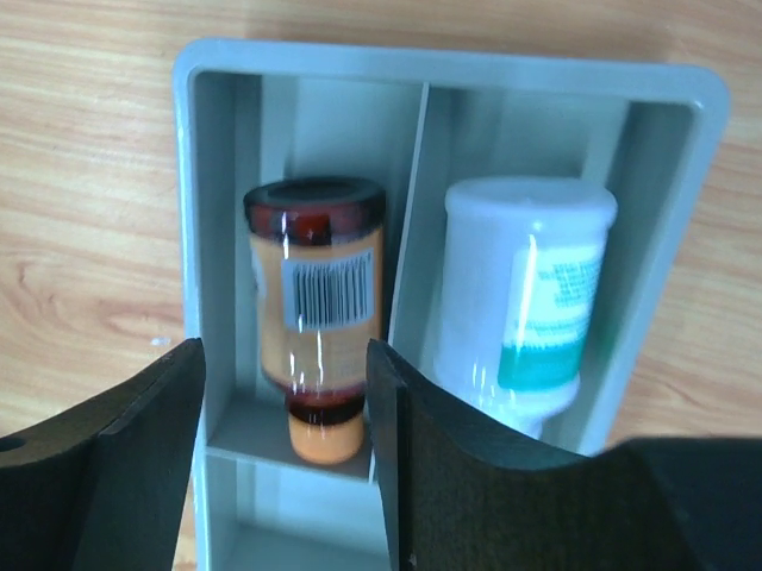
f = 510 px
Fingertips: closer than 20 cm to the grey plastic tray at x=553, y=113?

Yes.

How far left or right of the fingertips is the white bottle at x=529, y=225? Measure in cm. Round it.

Right: 6 cm.

